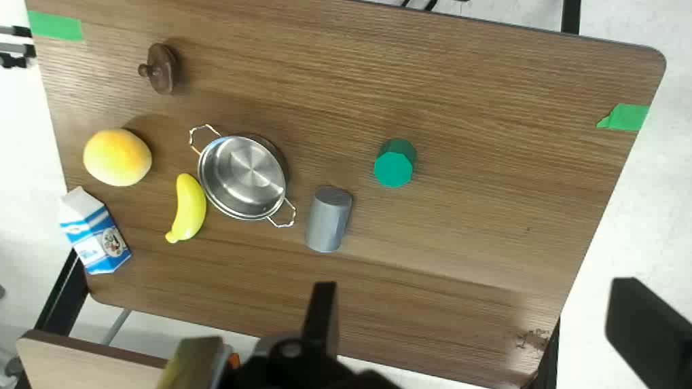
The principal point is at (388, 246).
**Where is the banana located with respect to the camera? Answer as x, y, z in centimetres, with axes x right, y up, z backward.**
(-22.8, 6.0, -57.7)

